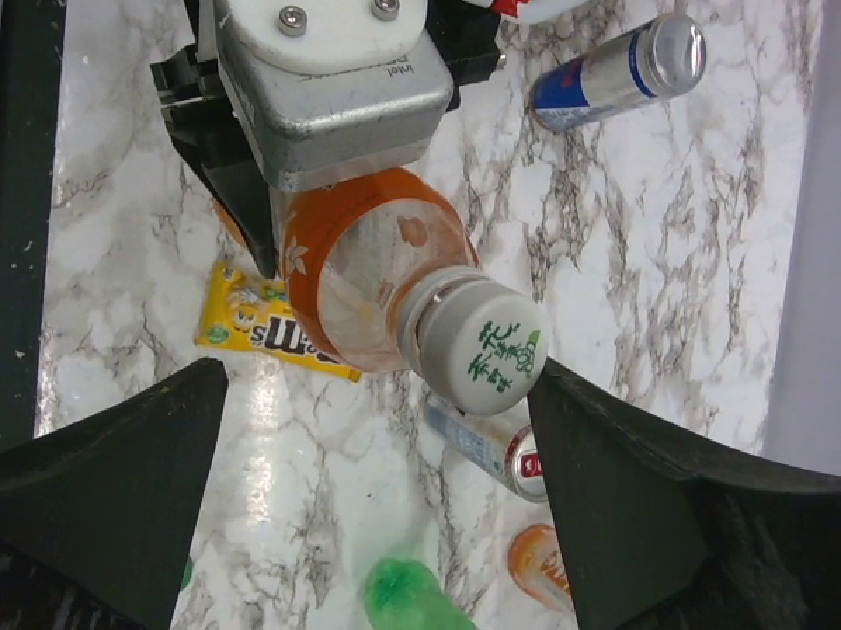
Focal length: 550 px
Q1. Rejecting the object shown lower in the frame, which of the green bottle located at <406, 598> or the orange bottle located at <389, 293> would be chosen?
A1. The orange bottle

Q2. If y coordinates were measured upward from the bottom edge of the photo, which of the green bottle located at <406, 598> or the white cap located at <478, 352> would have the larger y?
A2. The white cap

